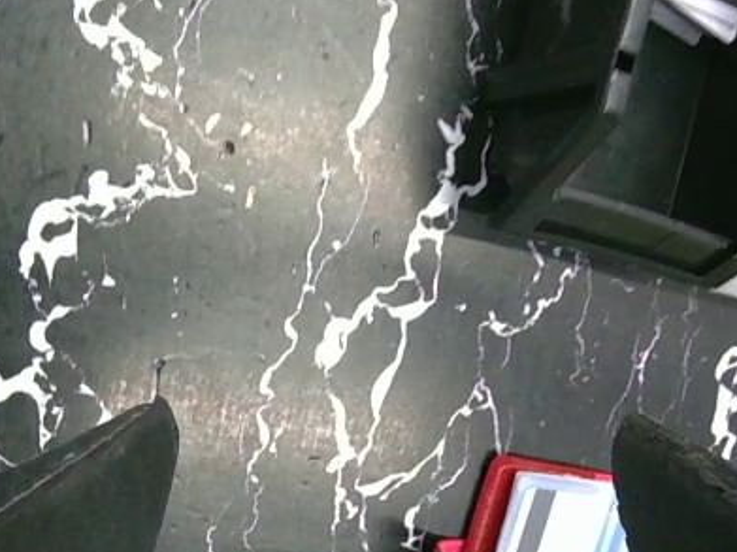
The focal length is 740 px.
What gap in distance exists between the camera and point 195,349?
26.9 centimetres

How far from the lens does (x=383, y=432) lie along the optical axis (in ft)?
0.984

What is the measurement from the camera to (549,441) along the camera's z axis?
1.090 ft

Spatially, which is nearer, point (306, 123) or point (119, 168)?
point (119, 168)

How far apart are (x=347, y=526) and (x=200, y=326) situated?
0.340 ft

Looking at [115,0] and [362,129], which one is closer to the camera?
[115,0]

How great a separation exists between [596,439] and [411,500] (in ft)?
0.320

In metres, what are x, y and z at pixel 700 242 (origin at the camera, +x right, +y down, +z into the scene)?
(0.133, -0.014, 0.293)

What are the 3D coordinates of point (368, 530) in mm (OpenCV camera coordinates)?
(0, 106, 302)

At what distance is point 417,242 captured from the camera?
29.7 centimetres

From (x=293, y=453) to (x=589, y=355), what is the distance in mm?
143

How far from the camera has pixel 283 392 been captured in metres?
0.283

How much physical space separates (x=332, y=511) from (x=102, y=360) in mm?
109

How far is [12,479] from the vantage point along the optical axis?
0.103m

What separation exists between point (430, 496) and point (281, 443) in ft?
0.238

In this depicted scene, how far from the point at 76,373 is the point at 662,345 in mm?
261

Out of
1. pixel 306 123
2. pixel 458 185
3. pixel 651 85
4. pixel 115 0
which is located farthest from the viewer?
pixel 651 85

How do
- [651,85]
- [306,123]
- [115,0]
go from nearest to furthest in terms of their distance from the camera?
[115,0] → [306,123] → [651,85]

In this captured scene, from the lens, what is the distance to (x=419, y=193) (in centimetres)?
29.5

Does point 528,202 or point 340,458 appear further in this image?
point 340,458

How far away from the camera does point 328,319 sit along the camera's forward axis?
0.939 feet

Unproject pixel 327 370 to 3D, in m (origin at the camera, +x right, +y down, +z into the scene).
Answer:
(-0.016, 0.037, 0.288)

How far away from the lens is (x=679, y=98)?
0.334 meters
